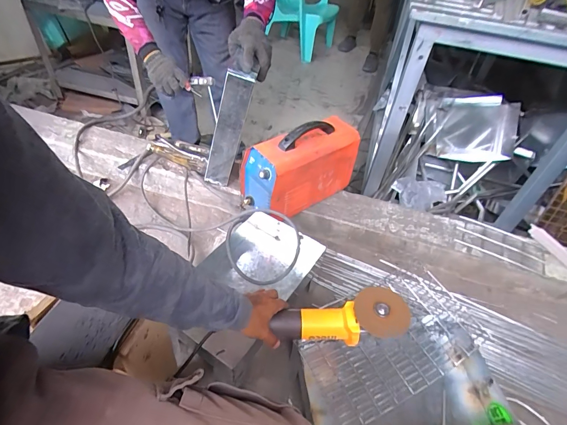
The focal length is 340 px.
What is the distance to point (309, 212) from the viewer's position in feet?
3.367

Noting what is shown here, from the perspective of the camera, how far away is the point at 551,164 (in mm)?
1144

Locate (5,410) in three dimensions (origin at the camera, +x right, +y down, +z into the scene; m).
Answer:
(-0.252, 0.180, 0.304)

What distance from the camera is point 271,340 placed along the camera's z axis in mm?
604

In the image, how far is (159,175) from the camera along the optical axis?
1.097 m

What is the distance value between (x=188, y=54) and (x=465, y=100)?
1169 millimetres

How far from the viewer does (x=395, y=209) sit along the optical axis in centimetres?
105.1

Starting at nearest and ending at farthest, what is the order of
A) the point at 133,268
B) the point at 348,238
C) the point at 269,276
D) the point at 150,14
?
the point at 133,268 → the point at 269,276 → the point at 348,238 → the point at 150,14

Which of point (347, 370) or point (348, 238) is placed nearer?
point (347, 370)

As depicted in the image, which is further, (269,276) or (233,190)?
(233,190)

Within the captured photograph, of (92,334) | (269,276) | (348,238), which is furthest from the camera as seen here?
(348,238)

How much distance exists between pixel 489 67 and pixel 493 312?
1.563 metres

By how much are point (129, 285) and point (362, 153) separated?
5.967 ft

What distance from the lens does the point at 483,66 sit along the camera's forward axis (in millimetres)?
1925

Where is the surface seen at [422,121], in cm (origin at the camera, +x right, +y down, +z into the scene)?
(72.3, -47.3, 174.9)

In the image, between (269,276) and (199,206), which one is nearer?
(269,276)

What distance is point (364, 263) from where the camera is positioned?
3.349 ft

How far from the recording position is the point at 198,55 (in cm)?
137.2

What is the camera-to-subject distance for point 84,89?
6.404ft

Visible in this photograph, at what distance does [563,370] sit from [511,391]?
0.548 ft

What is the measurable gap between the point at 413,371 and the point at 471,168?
1.187 meters

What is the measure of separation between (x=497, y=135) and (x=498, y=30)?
76.9 cm

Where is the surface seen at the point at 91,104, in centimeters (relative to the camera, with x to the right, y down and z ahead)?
(-112.6, -63.5, 196.6)
